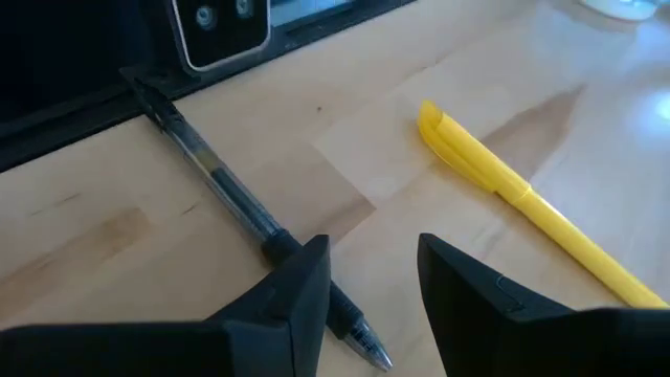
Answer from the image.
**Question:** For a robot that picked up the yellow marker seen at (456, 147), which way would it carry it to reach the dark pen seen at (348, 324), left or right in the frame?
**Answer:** left

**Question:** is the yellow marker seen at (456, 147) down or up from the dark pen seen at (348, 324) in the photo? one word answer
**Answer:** up

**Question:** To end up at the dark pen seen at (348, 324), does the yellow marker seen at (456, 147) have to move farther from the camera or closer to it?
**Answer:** closer

